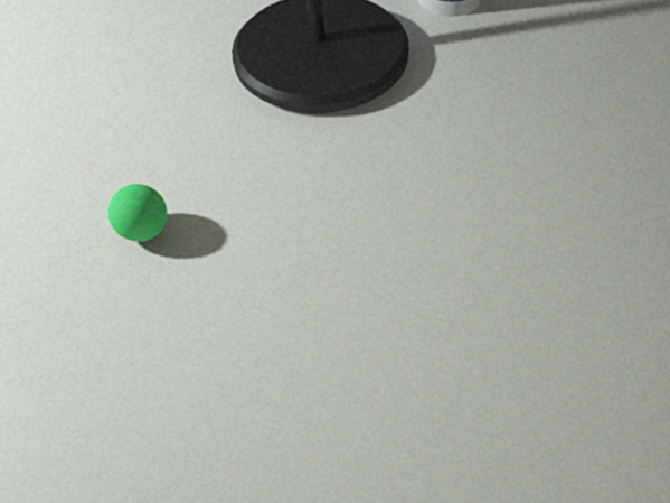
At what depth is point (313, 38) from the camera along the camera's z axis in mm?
613

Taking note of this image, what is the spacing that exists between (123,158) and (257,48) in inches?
5.83

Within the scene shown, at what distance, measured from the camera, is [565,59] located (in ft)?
2.021

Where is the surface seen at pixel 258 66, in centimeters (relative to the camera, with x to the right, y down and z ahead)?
(-6.3, -15.2, 59.8)

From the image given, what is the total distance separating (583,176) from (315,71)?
227mm

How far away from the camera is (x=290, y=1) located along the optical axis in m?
0.653

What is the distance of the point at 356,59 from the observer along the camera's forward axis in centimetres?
59.9

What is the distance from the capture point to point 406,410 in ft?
1.394

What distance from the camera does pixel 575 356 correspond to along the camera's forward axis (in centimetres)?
44.2

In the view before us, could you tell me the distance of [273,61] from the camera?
60.2cm

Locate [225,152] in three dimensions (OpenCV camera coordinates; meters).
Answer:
(-0.085, -0.076, 0.564)

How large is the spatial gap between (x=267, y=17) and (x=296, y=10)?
27 mm

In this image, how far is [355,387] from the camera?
43.6 centimetres

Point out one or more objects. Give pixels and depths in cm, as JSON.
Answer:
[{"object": "ball", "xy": [137, 212], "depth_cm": 48.3}]
